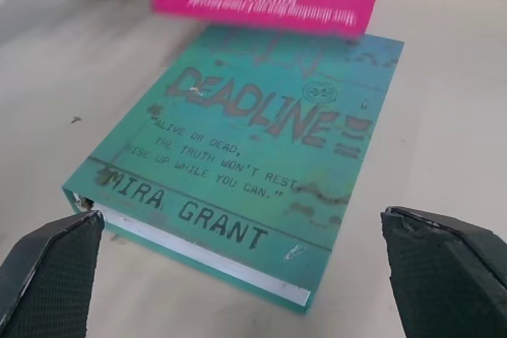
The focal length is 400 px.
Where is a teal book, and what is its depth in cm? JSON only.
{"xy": [227, 173], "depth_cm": 25.2}
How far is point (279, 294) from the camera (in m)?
0.23
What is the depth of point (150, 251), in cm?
25.8
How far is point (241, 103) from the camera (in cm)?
28.8
